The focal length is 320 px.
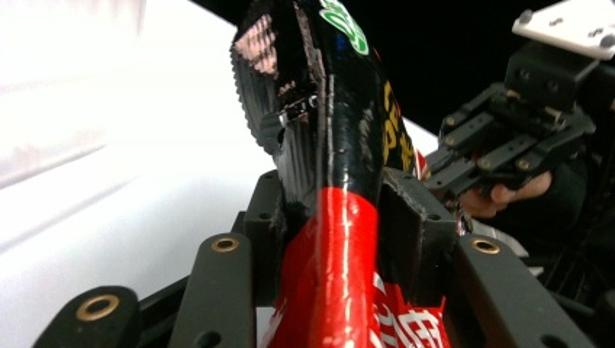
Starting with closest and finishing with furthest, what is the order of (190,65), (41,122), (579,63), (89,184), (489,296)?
(489,296)
(41,122)
(89,184)
(579,63)
(190,65)

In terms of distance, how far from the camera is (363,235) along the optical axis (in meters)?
0.063

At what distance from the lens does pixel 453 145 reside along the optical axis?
0.214 m

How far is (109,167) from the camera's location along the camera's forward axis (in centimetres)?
16.6

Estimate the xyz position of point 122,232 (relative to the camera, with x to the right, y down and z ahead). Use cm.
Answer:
(-8.4, 2.7, 14.2)

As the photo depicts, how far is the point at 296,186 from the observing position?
80 millimetres

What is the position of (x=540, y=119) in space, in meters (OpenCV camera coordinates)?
(0.155, -0.036, 0.208)

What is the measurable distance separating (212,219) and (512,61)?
22.1 cm

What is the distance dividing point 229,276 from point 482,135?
0.221m

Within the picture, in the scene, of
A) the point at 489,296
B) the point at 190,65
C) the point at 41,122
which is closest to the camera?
the point at 489,296

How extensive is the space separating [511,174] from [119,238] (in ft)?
0.727

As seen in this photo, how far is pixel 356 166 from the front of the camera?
70mm

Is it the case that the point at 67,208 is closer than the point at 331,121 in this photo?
No

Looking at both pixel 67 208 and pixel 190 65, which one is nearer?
pixel 67 208

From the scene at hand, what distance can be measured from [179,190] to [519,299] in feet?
0.534

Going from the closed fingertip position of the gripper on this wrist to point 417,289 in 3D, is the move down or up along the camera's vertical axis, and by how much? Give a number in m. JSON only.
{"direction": "down", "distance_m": 0.021}

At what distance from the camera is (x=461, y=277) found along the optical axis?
0.068 metres

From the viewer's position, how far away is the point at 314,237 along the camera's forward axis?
0.219 feet

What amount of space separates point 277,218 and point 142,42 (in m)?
0.283

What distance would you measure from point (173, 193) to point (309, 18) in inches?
5.05

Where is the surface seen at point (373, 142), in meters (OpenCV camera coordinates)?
(0.016, -0.008, 0.076)

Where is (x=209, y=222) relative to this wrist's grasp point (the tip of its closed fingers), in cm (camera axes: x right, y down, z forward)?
(-6.2, 1.8, 5.5)

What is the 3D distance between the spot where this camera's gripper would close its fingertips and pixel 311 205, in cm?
4.1

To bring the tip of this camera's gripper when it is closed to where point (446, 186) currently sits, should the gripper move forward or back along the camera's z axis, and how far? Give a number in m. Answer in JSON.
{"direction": "forward", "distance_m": 0.075}

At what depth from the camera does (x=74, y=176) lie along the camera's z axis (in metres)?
0.153

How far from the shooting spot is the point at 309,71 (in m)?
0.081

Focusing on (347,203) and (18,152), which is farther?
(18,152)
